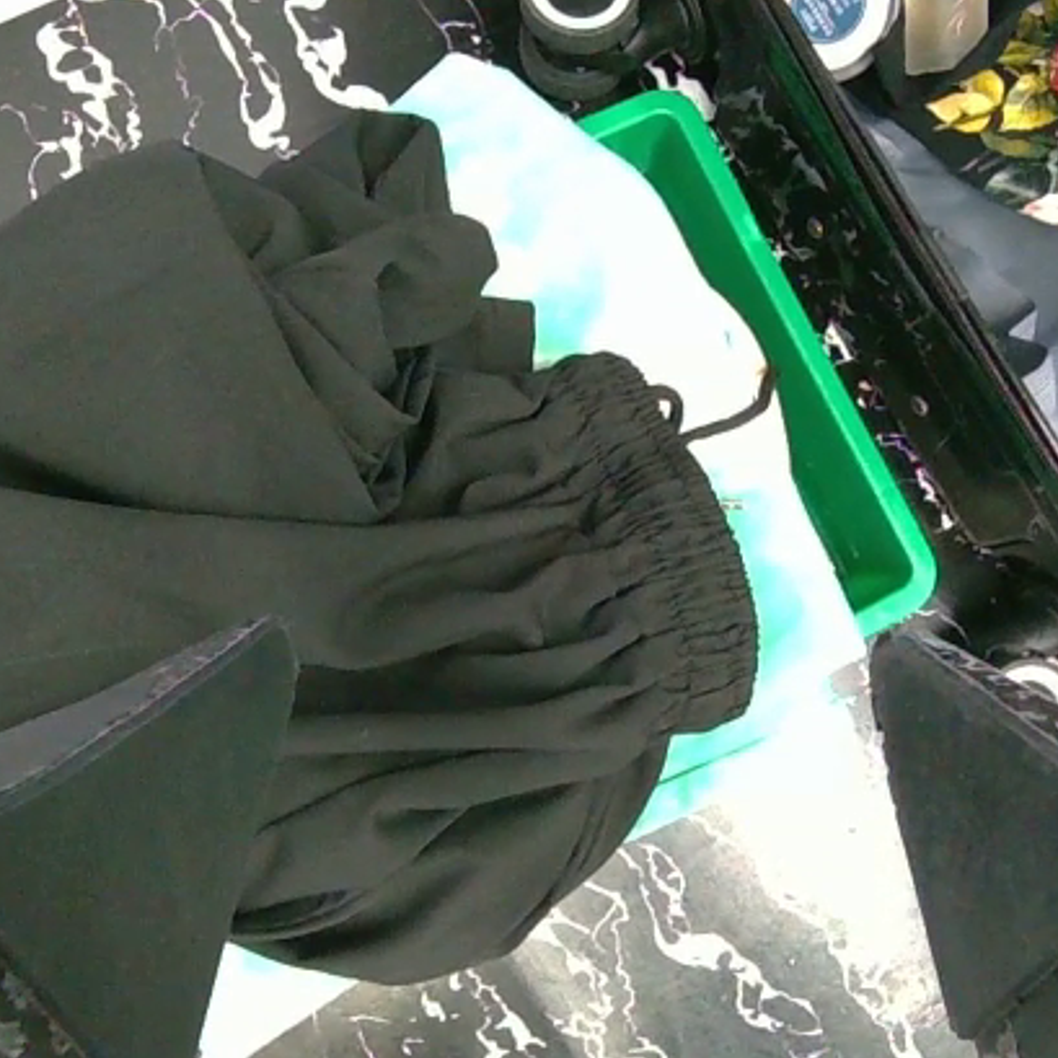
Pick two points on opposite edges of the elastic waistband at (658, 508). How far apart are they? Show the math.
Real span ≈ 12.1 cm
Opposite edges: (605, 355), (732, 718)
Apparent span = √((732 - 605)² + (718 - 355)²) = 385 px
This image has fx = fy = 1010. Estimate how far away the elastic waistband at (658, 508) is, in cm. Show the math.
Distance = focal length × real span / apparent span = 1010 × 12.1 / 385 = 31.7 cm
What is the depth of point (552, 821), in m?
0.284
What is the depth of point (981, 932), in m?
0.108
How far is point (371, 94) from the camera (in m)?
0.480
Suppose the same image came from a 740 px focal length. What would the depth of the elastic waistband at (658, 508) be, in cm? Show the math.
Distance = focal length × real span / apparent span = 740 × 12.1 / 385 = 23.3 cm
